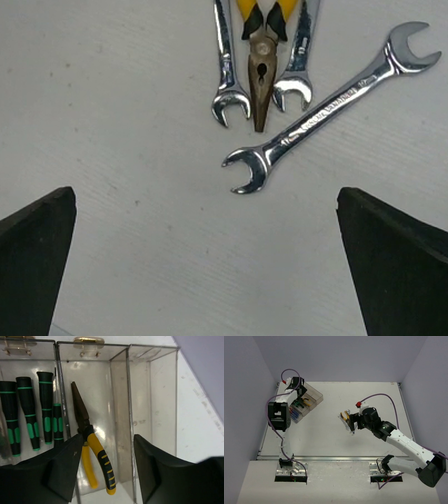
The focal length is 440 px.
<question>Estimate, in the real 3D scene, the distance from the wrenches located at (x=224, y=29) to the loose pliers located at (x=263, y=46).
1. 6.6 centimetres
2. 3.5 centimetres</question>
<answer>2</answer>
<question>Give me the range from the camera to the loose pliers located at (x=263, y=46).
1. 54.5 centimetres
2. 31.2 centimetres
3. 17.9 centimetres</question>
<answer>2</answer>
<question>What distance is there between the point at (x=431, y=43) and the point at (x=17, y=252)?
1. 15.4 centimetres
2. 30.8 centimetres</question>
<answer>2</answer>
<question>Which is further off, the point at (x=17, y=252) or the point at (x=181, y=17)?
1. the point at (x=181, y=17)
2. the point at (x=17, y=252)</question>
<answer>1</answer>
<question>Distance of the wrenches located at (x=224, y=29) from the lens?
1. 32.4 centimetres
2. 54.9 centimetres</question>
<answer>1</answer>
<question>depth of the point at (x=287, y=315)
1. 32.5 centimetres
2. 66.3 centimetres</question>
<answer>1</answer>
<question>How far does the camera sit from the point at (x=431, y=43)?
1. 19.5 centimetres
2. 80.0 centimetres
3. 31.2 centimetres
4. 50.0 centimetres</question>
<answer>3</answer>
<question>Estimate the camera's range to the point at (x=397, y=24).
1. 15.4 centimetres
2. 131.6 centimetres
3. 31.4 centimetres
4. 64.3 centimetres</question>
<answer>3</answer>
